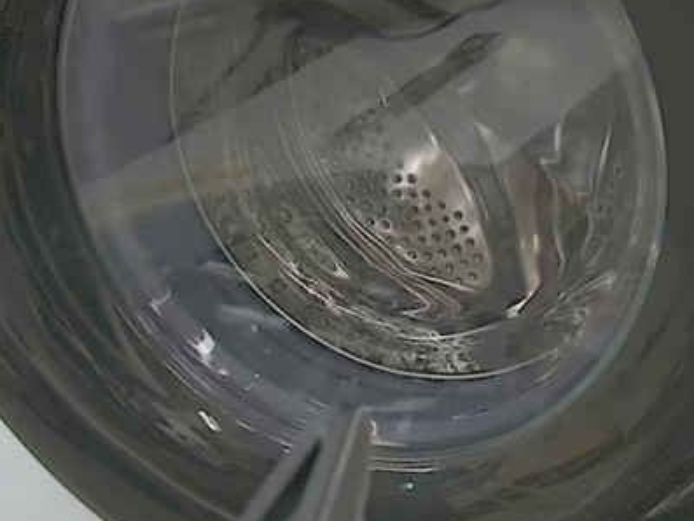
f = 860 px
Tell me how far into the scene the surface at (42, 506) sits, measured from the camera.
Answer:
~59.8 centimetres
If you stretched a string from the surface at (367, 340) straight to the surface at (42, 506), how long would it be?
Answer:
~26.0 centimetres
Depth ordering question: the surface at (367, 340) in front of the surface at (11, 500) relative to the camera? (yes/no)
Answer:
yes
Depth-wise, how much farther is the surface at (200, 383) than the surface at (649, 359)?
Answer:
~13.3 centimetres
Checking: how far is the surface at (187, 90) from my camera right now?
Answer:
~48.8 centimetres
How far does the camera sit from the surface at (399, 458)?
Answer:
~45.7 centimetres
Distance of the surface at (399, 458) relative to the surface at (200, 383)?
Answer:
~12.3 centimetres
